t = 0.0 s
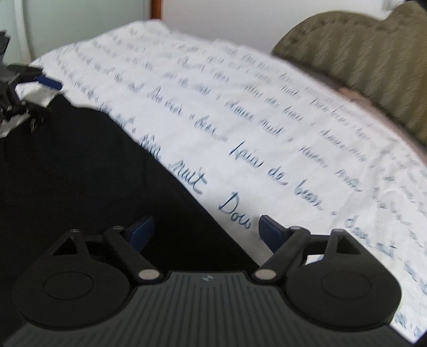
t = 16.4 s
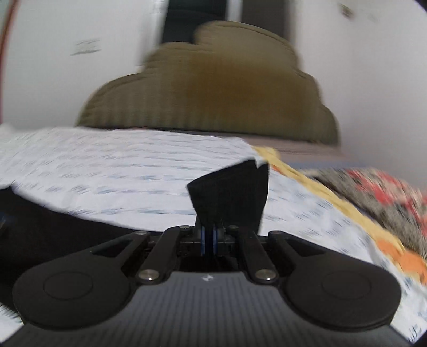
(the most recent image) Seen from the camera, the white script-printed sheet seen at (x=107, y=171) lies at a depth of 400 millimetres.
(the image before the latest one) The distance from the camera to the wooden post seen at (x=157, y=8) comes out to 870 millimetres.
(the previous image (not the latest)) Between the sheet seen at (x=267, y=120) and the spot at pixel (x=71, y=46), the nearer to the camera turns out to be the sheet seen at (x=267, y=120).
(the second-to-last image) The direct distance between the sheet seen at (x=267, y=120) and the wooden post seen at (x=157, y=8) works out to 1156 millimetres.
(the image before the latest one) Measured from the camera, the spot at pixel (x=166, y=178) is 167 millimetres away.
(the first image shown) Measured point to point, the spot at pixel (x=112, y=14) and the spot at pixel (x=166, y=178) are 1119 millimetres apart.
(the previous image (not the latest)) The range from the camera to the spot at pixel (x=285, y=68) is 416 millimetres.
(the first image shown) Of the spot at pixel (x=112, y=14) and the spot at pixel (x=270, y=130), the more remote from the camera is the spot at pixel (x=112, y=14).
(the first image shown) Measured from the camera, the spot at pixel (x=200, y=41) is 498 millimetres away.
